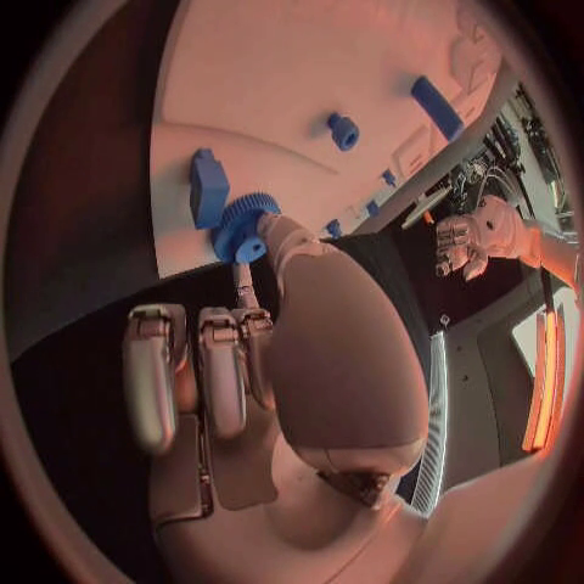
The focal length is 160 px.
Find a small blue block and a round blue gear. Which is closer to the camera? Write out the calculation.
Small blue block: pixel (209, 185), depth ≈ 5.3 cm
Round blue gear: pixel (236, 237), depth ≈ 11.4 cm
Comparison: 5.3 < 11.4
Closer to the camera: small blue block
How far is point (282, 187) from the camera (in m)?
0.117
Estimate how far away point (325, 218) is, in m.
0.216
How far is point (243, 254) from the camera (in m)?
0.125
